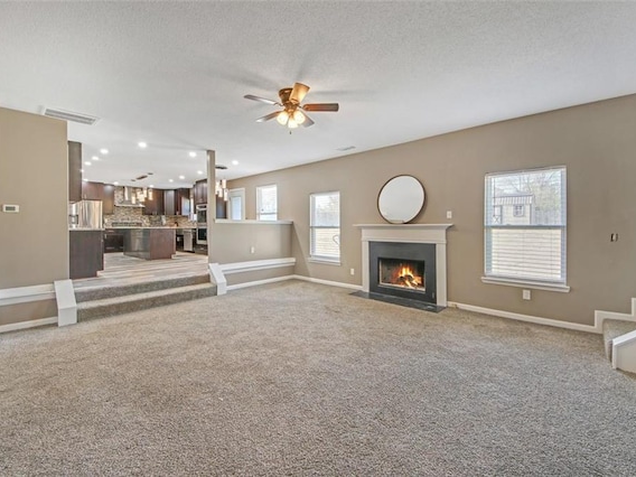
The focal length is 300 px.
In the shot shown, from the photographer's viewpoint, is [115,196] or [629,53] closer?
[629,53]

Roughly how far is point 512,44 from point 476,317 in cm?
318

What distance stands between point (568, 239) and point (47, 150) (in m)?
6.56

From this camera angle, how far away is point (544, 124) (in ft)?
12.2

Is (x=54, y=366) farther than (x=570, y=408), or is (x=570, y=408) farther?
(x=54, y=366)

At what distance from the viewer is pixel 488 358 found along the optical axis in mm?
2802

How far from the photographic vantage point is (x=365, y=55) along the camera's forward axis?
251cm

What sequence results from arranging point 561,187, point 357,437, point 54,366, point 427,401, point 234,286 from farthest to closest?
point 234,286 → point 561,187 → point 54,366 → point 427,401 → point 357,437

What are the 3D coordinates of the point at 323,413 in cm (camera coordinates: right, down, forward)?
(3, 115, 197)

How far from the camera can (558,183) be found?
144 inches

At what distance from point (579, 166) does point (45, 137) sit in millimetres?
6547

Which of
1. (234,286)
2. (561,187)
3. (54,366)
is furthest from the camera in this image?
(234,286)

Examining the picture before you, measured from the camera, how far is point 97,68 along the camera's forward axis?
2.74 meters

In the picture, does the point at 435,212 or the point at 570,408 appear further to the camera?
the point at 435,212

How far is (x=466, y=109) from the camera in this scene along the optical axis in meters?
3.62

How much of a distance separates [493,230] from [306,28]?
11.6 ft

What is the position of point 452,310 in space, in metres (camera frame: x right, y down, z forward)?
(1.98, 1.06, 4.39)

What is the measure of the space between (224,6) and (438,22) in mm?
1470

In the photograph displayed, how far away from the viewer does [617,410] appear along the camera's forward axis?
6.55 ft

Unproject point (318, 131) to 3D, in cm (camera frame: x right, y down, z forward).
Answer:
(1, -161, 453)

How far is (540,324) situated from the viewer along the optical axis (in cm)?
377

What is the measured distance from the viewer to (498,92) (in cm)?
317

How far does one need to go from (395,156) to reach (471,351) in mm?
3406
